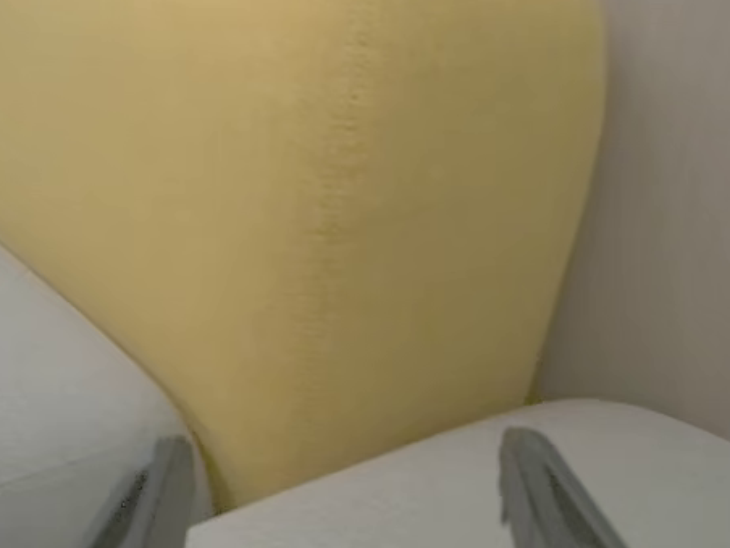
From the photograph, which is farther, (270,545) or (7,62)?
(7,62)

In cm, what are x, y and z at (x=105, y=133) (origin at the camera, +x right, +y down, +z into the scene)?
(-21.2, -11.4, 66.2)

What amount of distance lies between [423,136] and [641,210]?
25.0cm

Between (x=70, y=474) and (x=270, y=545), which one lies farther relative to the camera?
(x=70, y=474)

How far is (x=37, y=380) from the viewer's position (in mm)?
533

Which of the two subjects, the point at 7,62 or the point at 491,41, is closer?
the point at 491,41

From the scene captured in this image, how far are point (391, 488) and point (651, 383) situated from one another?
1.085 feet

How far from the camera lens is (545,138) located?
1.963ft

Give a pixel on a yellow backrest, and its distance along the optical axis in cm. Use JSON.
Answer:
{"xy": [276, 178], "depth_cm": 51.4}

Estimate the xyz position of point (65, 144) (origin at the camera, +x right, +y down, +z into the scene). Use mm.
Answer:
(-267, -114, 720)

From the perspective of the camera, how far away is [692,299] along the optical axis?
65.1 centimetres

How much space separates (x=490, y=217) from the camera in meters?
0.581

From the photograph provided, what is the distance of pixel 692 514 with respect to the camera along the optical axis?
452 millimetres

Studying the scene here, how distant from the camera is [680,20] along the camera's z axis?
63.9 centimetres

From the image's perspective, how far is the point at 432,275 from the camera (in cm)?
56.4

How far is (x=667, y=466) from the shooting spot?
511mm

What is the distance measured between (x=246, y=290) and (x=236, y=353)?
0.170 ft

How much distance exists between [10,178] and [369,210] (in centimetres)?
49.3
